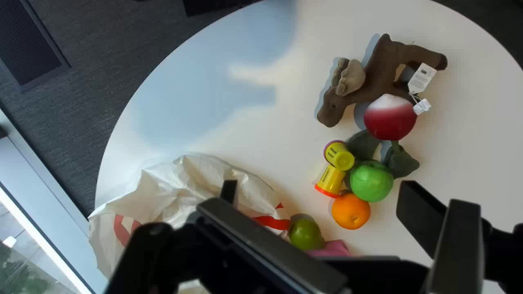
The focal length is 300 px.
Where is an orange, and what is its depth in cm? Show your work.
Position in the image: (351, 211)
Opposite edges: (333, 202), (366, 221)
Size in the image = sqrt((366 - 333)**2 + (221 - 202)**2) = 38 px
Actual size ~ 7.2 cm
Distance from the camera = focal length * actual size / size in the image = 300 * 7.2 / 38 = 56.8 cm
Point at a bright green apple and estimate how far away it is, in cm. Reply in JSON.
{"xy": [371, 181], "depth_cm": 54.1}
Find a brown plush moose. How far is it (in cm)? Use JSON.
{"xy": [380, 77], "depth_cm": 50.3}
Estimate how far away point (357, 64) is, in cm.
49.4
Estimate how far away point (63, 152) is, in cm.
132.8
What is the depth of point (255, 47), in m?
0.533
